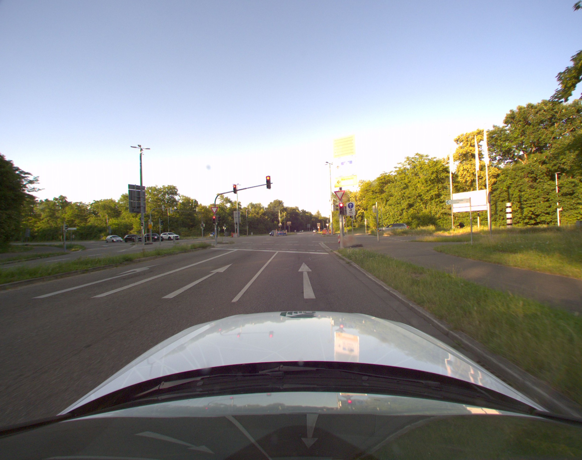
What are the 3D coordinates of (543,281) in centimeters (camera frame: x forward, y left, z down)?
(504, -576, 120)

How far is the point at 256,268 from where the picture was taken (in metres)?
8.36

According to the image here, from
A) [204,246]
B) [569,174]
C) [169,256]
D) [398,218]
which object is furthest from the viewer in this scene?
[398,218]

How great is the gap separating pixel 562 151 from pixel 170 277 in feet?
52.6

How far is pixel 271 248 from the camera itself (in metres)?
16.4

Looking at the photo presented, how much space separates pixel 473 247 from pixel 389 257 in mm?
4994

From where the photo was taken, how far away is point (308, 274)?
7146 millimetres

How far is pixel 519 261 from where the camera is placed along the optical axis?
6.86m

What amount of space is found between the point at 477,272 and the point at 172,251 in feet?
50.1

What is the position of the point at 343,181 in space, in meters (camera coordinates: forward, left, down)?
(14.83, -3.28, -3.16)

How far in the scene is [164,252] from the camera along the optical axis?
13.2 metres

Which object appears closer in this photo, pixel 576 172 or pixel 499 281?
pixel 499 281

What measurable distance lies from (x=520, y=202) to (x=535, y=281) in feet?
147

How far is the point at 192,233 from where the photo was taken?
72867mm

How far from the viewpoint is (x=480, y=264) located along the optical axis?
726 centimetres

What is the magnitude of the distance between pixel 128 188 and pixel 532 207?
2473 inches

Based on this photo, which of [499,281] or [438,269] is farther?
[438,269]

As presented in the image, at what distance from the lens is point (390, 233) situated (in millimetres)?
26973

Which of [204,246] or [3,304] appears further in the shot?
[204,246]

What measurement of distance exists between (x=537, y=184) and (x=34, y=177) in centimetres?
9612

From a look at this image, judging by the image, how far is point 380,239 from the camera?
21779mm

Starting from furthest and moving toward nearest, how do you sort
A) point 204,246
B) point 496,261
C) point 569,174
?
point 204,246 > point 569,174 > point 496,261

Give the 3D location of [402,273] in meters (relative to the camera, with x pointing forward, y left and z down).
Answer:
(6.12, -3.02, 1.23)
